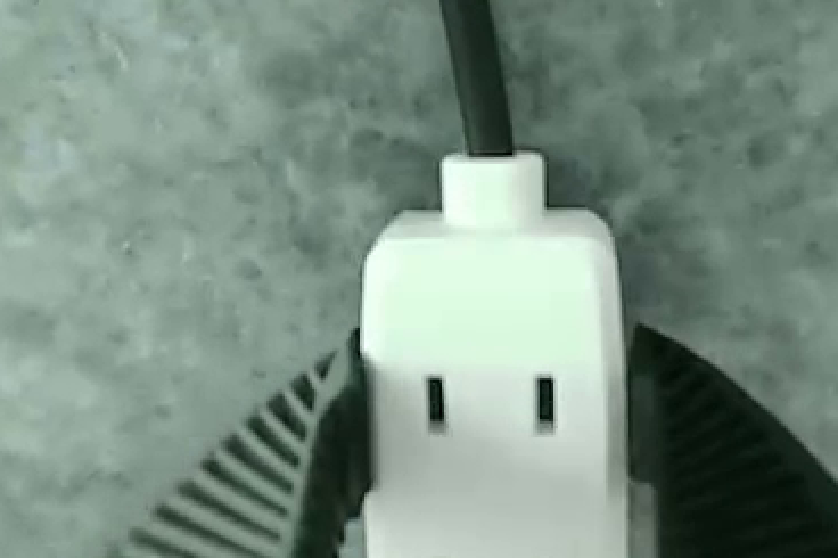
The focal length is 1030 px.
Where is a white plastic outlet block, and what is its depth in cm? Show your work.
Location: (490, 422)
Edges: (371, 408), (624, 402)
Span in pixels = √((624 − 371)² + (408 − 402)²) = 253 px
Real span ≈ 2.7 cm
Depth = focal length × real span / span in pixels = 1030 × 2.7 / 253 = 11.0 cm
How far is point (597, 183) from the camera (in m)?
0.12
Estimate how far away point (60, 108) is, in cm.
11.5
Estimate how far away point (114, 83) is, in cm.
11.4
